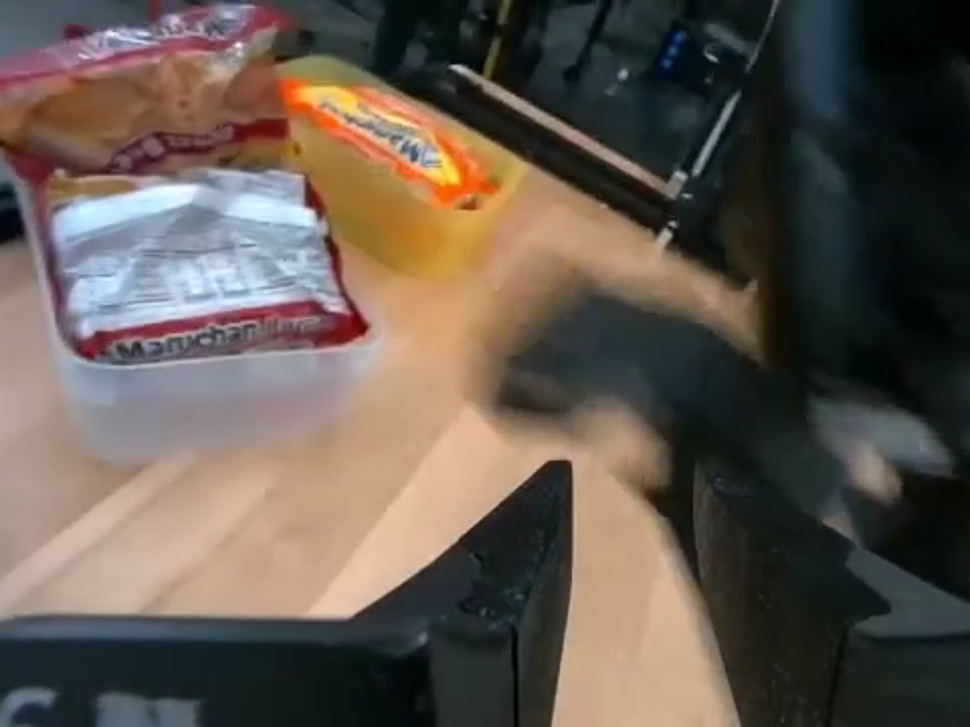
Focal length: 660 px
required vertical fingertip shift to the orange plastic noodle packet near (358, 114), wrist frame:
2.7 inches up.
the orange plastic noodle packet near (358, 114) left/right of gripper:
Left.
the yellow plastic bin near (427, 239) sideways distance from gripper:
4.2 inches left.
jaw tips to the yellow plastic bin near (427, 239) forward along the approach axis:
13.7 inches.
